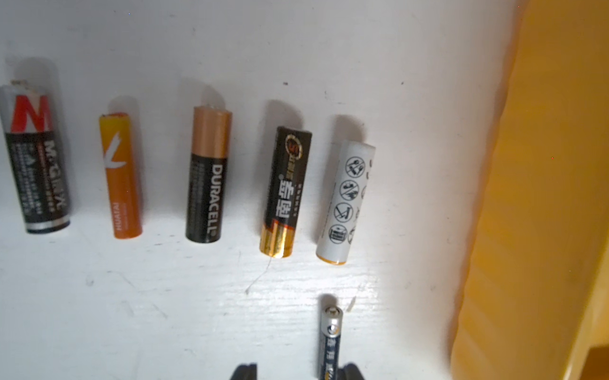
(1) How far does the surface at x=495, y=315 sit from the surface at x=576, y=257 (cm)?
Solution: 4.5 cm
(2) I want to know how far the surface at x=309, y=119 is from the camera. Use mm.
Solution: 129 mm
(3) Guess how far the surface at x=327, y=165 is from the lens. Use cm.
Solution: 13.5 cm
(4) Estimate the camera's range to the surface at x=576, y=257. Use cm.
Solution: 9.1 cm
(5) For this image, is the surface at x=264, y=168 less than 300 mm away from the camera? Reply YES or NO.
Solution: YES
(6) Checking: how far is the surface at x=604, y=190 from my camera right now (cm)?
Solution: 8.4 cm
